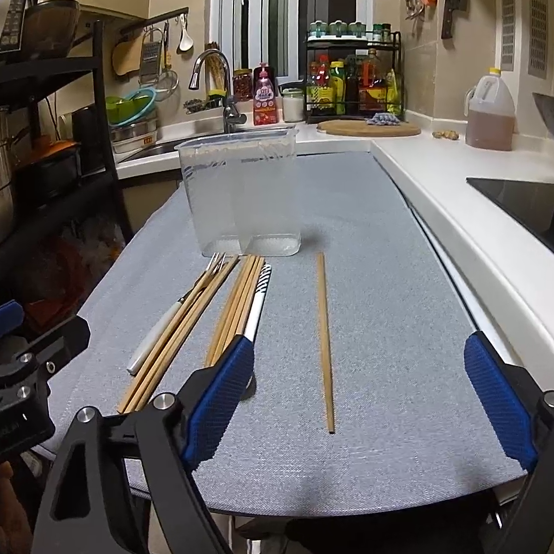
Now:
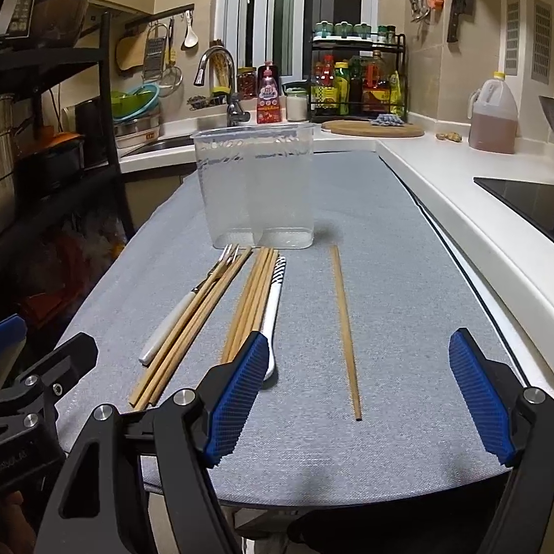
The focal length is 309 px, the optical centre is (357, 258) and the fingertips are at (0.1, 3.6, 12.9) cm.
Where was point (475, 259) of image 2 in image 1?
[462, 266]
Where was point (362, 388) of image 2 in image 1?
[337, 401]
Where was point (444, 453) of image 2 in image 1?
[416, 469]
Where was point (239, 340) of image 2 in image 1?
[222, 346]
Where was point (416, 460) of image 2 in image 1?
[386, 475]
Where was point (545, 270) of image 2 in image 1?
[533, 278]
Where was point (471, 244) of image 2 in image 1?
[458, 250]
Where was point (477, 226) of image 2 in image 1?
[464, 231]
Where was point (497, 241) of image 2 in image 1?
[484, 247]
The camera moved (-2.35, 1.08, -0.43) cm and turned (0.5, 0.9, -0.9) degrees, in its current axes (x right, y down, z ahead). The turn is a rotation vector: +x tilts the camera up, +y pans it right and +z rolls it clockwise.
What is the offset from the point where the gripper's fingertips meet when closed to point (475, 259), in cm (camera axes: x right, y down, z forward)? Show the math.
Same point in image 1: (462, 266)
Lens distortion: too large to triangulate
Depth by eye: about 33.0 cm
Right of the camera: about 13.2 cm
Down from the camera: about 0.2 cm
From the fingertips = (right, down, depth) - fingertips = (13.2, 0.2, 33.0) - (0.1, 3.6, 12.9) = (13.1, -3.4, 20.1) cm
Between the fingers? no
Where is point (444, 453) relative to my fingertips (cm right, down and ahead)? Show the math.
Same point in image 1: (416, 469)
Lens distortion: too large to triangulate
Depth by eye: about 16.5 cm
Right of the camera: about 5.7 cm
Down from the camera: about 12.7 cm
From the fingertips = (right, down, depth) - fingertips = (5.7, 12.7, 16.5) - (0.1, 3.6, 12.9) = (5.6, 9.1, 3.6) cm
Between the fingers? no
